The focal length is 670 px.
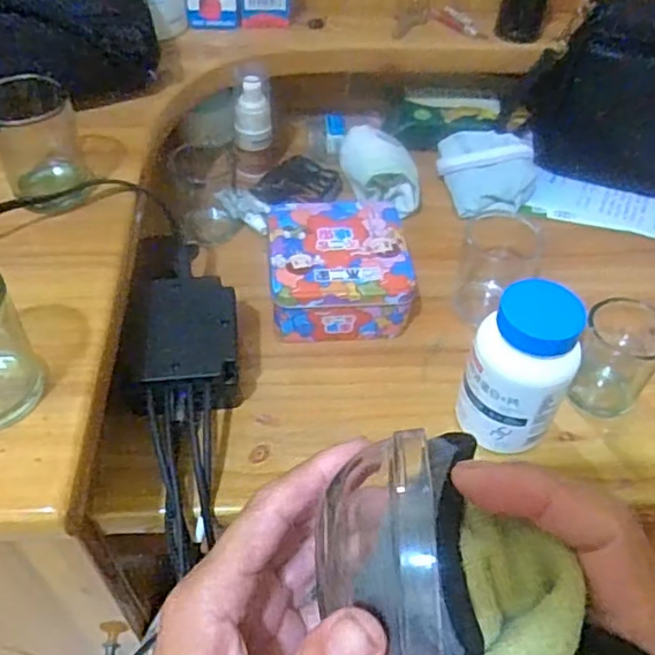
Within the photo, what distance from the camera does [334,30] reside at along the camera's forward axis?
0.597 meters

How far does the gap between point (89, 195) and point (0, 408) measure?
0.537 feet

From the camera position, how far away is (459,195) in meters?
0.588

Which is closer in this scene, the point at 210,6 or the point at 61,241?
the point at 61,241

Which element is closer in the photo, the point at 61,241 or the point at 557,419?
the point at 61,241

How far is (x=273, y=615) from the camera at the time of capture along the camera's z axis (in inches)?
10.15

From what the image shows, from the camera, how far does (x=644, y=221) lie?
584 mm

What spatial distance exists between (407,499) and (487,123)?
1.611 feet

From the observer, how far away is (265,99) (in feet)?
1.874

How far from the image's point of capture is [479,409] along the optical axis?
0.410 m

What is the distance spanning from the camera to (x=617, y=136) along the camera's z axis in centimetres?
58.7

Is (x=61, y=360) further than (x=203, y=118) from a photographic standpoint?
No

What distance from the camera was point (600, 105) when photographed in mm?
580

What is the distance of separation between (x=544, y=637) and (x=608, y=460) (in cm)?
27.9

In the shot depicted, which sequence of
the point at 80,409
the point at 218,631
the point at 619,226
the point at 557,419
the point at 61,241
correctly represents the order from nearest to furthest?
the point at 218,631
the point at 80,409
the point at 61,241
the point at 557,419
the point at 619,226

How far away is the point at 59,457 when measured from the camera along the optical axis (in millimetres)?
314

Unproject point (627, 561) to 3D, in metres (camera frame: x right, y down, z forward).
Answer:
(0.083, 0.065, 0.184)

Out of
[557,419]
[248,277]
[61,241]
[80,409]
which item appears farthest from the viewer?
[248,277]

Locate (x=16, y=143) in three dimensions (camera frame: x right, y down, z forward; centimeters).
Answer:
(-19.8, -11.7, 42.3)

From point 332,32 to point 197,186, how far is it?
184 mm

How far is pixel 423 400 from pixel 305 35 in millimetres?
351

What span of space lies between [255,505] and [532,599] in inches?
3.93

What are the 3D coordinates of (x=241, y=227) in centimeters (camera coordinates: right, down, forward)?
(-7.4, -8.6, 57.2)
